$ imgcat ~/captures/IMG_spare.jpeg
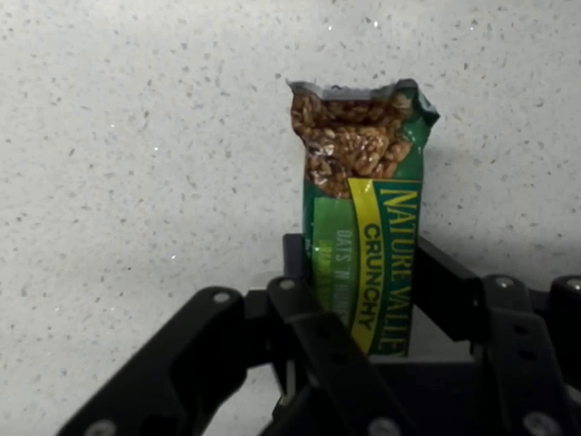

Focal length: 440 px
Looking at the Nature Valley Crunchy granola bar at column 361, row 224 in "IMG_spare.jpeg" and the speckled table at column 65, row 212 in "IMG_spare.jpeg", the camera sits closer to the Nature Valley Crunchy granola bar.
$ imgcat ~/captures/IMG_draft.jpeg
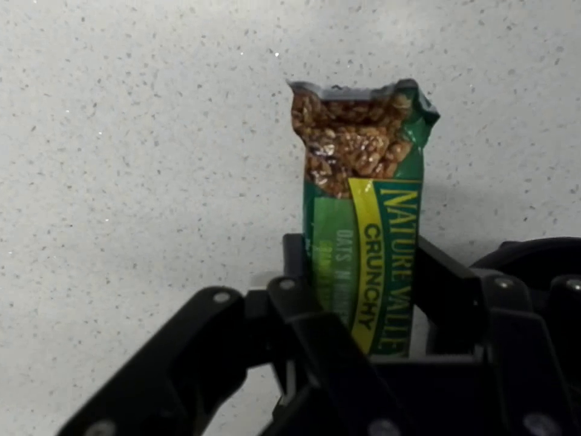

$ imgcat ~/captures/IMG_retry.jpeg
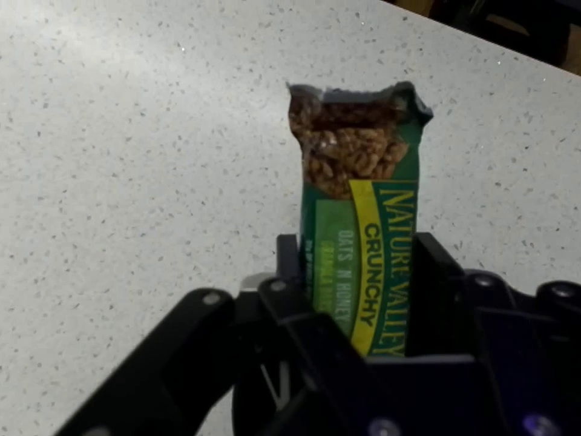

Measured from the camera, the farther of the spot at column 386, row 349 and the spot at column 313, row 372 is the spot at column 386, row 349.
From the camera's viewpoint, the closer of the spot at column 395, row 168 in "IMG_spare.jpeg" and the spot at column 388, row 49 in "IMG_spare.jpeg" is the spot at column 395, row 168 in "IMG_spare.jpeg".
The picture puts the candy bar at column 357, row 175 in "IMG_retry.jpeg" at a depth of 6 in.
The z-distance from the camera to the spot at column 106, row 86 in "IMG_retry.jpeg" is 10 in.
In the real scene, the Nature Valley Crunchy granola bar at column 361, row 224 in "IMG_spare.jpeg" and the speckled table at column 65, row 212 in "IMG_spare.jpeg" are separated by 6 in, point to point.
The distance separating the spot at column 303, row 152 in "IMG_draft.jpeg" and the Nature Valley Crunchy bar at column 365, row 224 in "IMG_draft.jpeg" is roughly 5 in.
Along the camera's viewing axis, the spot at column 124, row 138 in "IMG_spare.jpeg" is 8 in out.
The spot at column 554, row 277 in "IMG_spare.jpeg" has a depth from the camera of 8 in.
